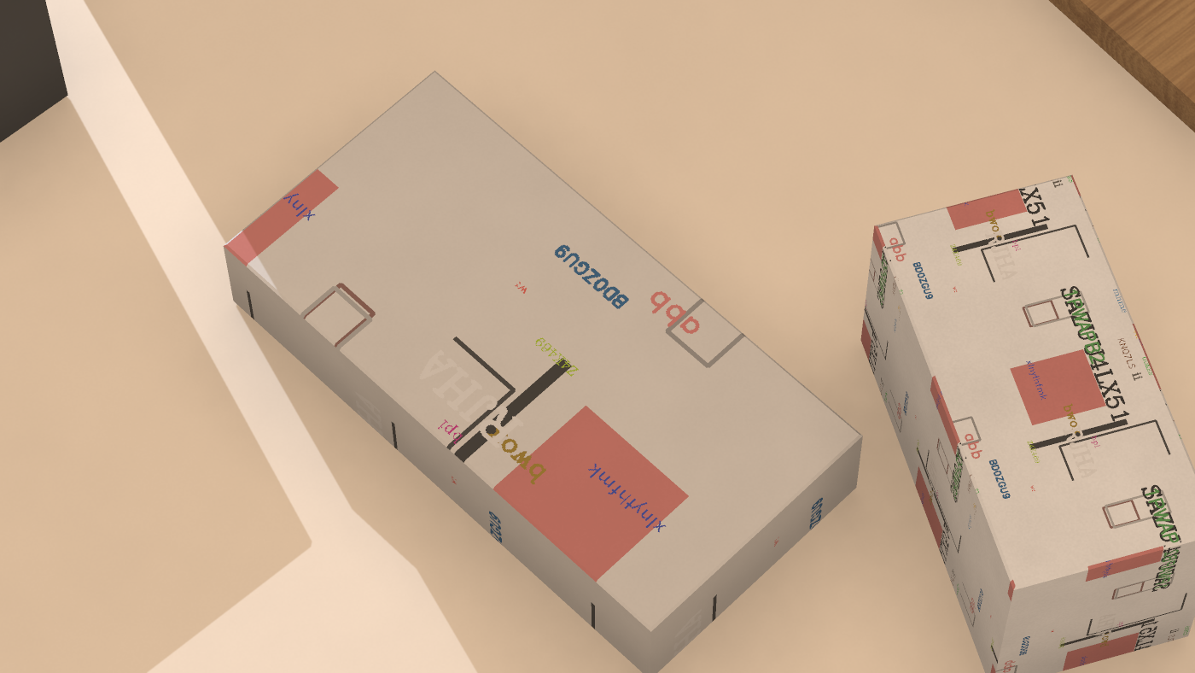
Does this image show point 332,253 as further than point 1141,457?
Yes

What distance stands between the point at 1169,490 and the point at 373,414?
0.249 m

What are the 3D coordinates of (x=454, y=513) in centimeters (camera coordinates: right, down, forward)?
(-4.4, 5.5, 115.0)

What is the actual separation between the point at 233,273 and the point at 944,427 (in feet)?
0.763

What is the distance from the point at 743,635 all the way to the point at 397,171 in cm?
18.2

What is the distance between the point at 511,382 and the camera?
113.1cm

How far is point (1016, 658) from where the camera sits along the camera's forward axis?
3.619 feet

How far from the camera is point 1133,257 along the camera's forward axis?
119.3cm

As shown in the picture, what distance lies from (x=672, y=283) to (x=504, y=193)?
0.061 m

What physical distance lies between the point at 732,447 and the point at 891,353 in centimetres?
5.9

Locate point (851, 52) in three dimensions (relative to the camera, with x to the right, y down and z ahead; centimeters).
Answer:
(8.4, -9.4, 123.2)

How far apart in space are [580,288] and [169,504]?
0.143m

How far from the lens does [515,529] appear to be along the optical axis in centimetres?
112.5

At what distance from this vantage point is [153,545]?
1.146 meters

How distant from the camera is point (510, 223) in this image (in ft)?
3.800

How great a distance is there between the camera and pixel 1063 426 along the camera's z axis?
3.551 ft

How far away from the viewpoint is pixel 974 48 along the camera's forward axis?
1.232 metres

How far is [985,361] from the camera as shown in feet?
3.585

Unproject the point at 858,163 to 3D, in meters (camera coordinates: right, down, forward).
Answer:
(0.085, -0.056, 1.211)

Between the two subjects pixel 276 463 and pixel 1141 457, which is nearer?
pixel 1141 457
